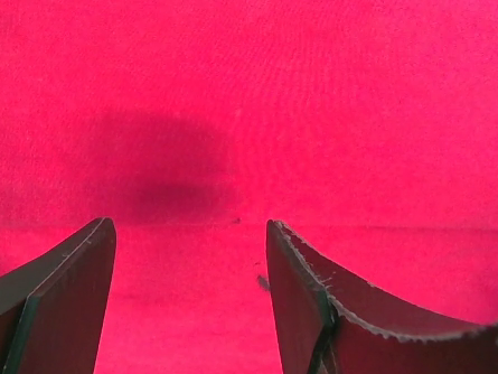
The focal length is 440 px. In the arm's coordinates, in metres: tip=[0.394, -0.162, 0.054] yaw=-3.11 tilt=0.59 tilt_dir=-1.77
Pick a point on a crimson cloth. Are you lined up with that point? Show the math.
Crimson cloth: pixel (69, 59)
Where the gripper would land: (179, 192)
Error right in the image ≈ -0.040 m
Error up in the image ≈ 0.054 m
Image right, in the arm's axes = (cos(yaw), sin(yaw)) = (cos(-3.11), sin(-3.11)) = (-1.000, -0.032)
Image up, in the arm's axes = (-sin(yaw), cos(yaw)) = (0.032, -1.000)
Move = error right × image right + error up × image up = -0.040 × (-1.000, -0.032) + 0.054 × (0.032, -1.000) = (0.042, -0.053) m
Goal = tip + move = (0.394, -0.162) + (0.042, -0.053) = (0.436, -0.215) m
Distance to move = √(0.042² + (-0.053)²) = 0.068 m
Lined up (within 0.02 m)? 0.068 ≥ 0.02, so no
